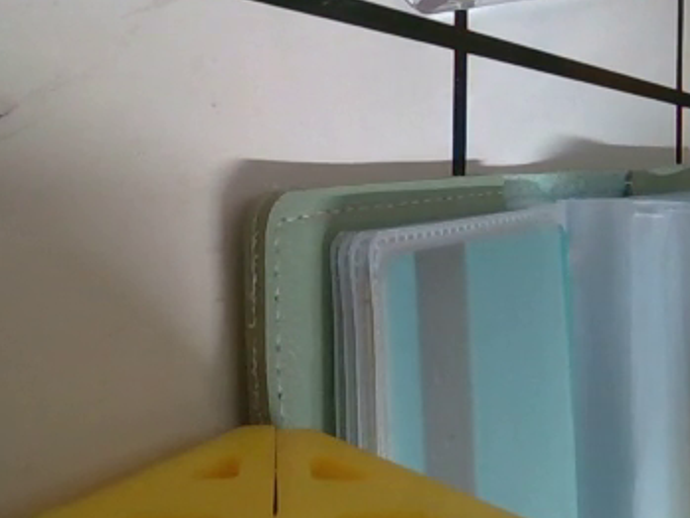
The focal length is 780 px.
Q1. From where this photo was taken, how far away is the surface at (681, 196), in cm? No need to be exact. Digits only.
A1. 17

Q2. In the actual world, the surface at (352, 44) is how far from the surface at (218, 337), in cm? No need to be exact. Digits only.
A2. 5

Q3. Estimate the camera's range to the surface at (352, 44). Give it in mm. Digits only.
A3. 110

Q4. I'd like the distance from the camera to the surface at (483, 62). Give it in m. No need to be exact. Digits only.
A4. 0.14

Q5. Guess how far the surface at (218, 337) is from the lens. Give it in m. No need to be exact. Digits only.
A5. 0.10

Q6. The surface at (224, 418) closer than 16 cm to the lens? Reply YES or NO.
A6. YES

